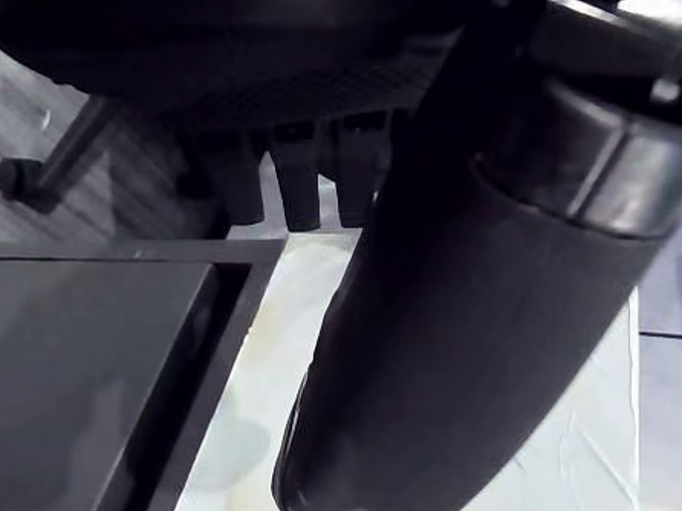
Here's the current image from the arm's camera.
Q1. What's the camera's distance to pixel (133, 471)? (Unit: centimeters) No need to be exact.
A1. 19

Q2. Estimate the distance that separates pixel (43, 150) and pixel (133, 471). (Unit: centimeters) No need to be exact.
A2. 66

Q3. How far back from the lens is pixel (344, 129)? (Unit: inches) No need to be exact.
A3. 4

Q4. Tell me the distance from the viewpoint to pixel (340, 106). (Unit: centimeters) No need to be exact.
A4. 8

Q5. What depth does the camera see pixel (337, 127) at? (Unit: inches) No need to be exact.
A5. 4

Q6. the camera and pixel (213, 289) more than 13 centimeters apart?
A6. Yes.

